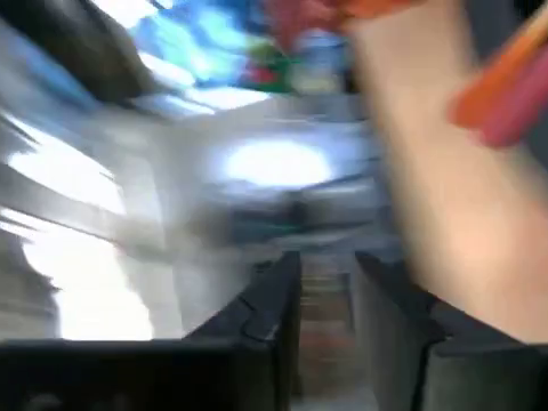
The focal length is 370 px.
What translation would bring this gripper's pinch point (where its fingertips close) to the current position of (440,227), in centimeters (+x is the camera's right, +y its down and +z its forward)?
(19.7, 0.8, 35.0)

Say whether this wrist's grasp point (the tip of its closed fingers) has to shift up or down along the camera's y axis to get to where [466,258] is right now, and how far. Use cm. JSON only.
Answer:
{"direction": "down", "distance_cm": 4.1}

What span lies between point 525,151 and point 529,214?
0.173 ft

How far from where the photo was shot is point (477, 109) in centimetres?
18.0

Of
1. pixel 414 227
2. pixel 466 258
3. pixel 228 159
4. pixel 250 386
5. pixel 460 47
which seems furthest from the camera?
pixel 228 159

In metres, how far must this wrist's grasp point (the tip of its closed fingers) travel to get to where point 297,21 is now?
0.305

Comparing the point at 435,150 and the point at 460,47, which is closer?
the point at 460,47

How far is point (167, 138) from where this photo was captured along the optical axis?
345.1 cm

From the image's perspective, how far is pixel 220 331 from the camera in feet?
0.204

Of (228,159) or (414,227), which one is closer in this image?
(414,227)

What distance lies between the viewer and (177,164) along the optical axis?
344.5 centimetres

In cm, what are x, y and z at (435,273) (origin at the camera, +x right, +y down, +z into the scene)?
(22.8, 9.6, 51.1)

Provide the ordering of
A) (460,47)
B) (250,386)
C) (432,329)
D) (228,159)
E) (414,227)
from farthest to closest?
(228,159)
(414,227)
(460,47)
(432,329)
(250,386)

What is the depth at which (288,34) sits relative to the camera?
0.353 meters

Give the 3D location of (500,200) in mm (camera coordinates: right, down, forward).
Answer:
(204, -5, 324)

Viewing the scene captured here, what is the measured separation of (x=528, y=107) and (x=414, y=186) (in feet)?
1.137

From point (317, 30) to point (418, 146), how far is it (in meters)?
0.202

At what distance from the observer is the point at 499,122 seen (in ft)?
0.572

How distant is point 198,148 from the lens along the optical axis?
11.303 ft

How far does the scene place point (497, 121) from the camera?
0.175 m

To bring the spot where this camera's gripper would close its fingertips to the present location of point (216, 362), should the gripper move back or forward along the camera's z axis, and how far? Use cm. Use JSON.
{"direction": "back", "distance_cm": 7.5}

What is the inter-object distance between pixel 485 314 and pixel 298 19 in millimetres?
368

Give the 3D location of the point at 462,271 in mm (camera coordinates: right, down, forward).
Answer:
(225, 78, 428)

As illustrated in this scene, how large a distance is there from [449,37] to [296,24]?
0.473 feet

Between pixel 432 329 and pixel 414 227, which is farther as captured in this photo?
pixel 414 227

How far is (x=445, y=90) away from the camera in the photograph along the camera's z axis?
1.208 ft

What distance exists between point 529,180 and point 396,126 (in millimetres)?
253
